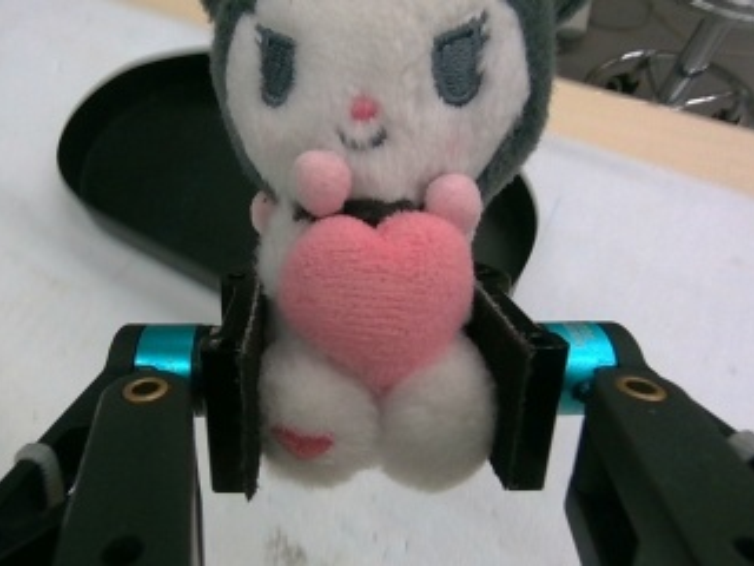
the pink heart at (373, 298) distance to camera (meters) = 0.074
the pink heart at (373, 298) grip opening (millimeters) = 29
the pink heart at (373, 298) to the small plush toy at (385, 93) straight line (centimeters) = 3.0
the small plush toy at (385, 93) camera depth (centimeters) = 7.4
